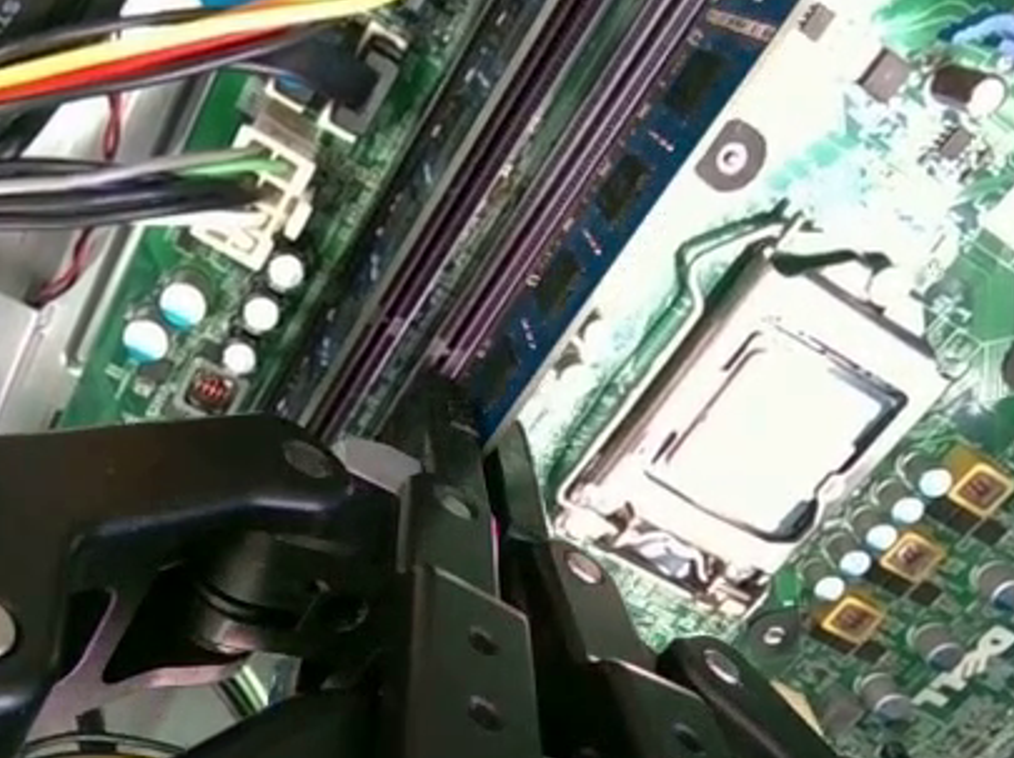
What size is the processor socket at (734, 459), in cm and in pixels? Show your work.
True span ≈ 6.5 cm
Edges: (647, 568), (862, 301)
Span in the image = √((862 - 647)² + (568 - 301)²) = 343 px
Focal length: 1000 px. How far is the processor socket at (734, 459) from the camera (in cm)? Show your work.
Depth = focal length × true span / span in the image = 1000 × 6.5 / 343 = 19.0 cm
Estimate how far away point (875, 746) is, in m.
0.24
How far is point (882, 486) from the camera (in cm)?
19.4
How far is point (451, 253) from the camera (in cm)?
16.8
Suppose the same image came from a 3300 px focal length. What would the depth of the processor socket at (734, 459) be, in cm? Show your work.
Depth = focal length × true span / span in the image = 3300 × 6.5 / 343 = 62.5 cm
